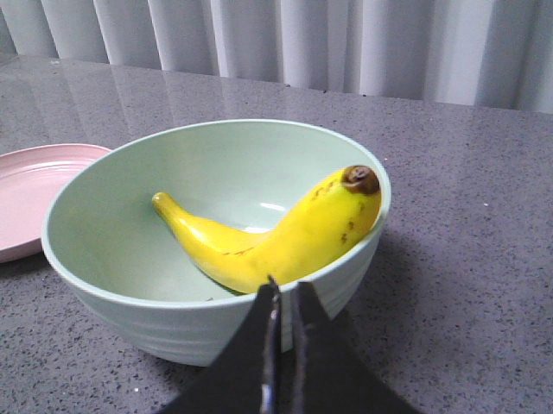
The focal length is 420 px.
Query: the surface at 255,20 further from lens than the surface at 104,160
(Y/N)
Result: Y
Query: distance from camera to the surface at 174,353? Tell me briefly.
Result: Around 7.6 inches.
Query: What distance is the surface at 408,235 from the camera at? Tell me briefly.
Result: 13.9 inches or so.
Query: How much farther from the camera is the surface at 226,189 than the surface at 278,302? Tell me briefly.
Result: 9.3 inches, approximately.
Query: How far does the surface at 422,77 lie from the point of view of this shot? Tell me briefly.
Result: Depth: 24.4 inches.
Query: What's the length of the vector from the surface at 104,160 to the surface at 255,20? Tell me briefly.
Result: About 18.4 inches, straight-line.
